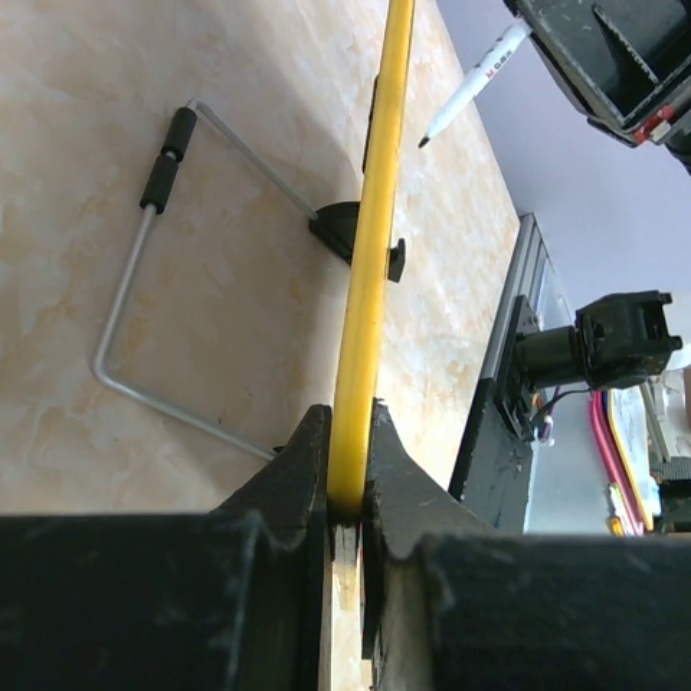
The distance separating the marker from the fingertips is 8 in.
